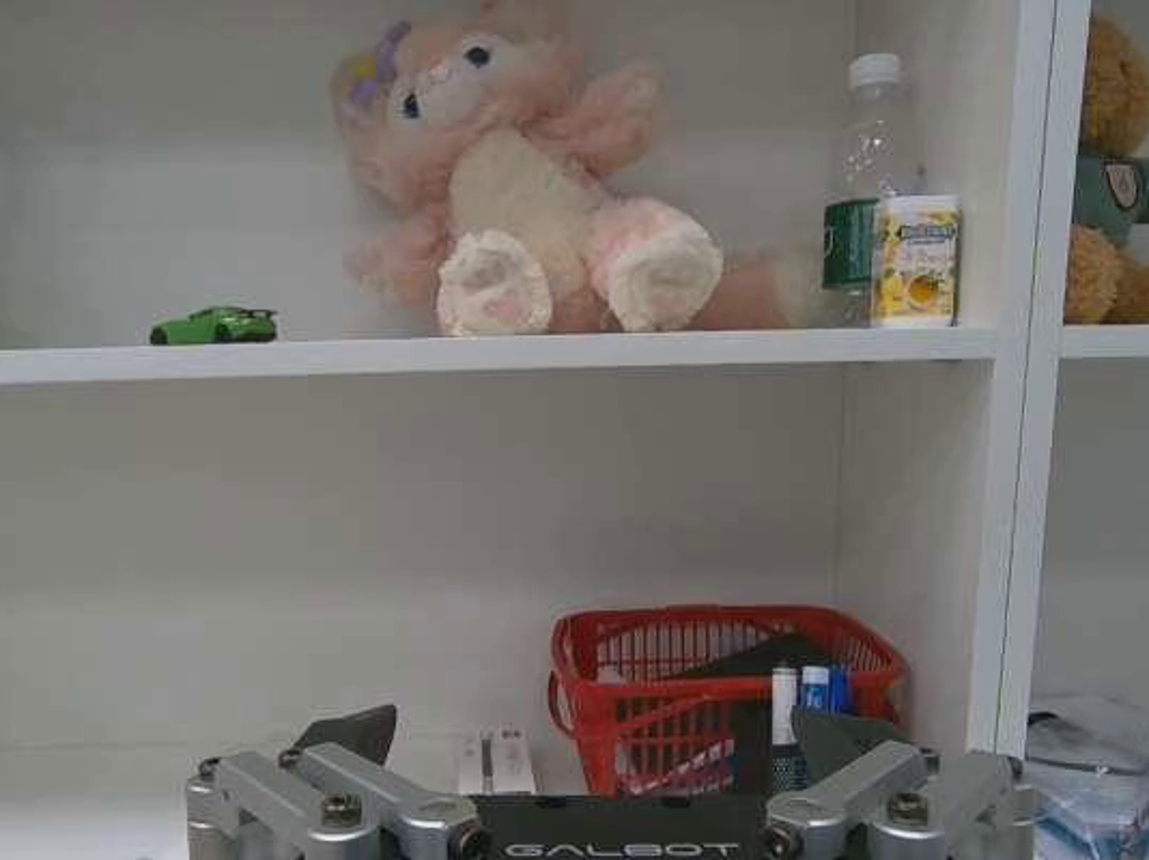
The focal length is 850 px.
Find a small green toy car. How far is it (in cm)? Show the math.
Pixel: (216, 323)
Edges: (153, 329), (273, 322)
Size in the image = sqrt((273 - 153)^2 + (329 - 322)^2) = 120 px
True size: about 7.8 cm
Depth = focal length * true size / size in the image = 850 * 7.8 / 120 = 55.2 cm
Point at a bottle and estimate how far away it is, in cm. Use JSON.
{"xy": [876, 155], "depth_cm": 55.6}
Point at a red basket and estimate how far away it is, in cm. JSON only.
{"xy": [650, 736], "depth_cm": 58.8}
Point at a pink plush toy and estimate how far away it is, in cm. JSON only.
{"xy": [470, 123], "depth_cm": 57.5}
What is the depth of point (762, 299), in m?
0.635
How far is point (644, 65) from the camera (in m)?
0.560
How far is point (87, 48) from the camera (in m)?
0.655
